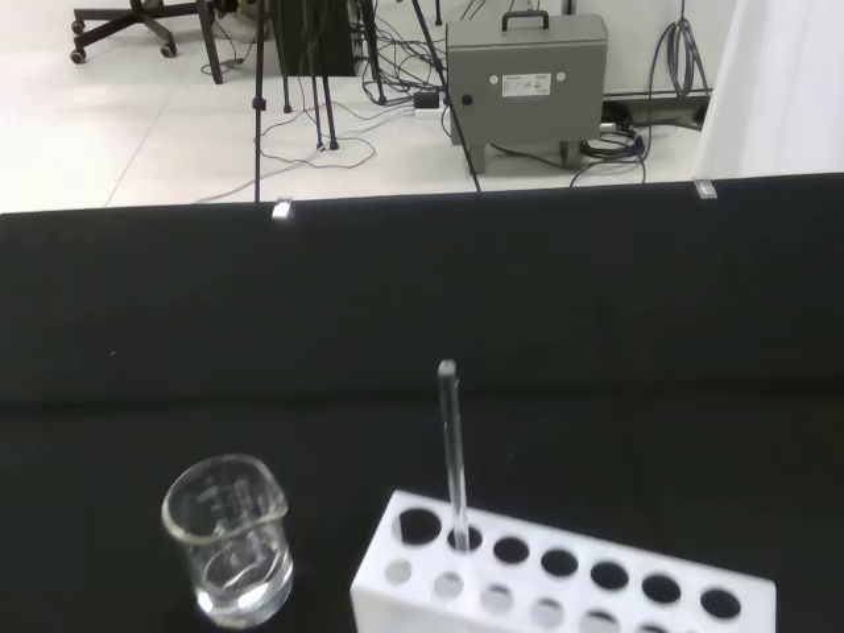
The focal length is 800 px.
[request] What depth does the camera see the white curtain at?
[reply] 1643 mm
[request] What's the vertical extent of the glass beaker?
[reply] 97 mm
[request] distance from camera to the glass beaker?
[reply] 559 mm
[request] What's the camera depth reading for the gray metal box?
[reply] 2280 mm
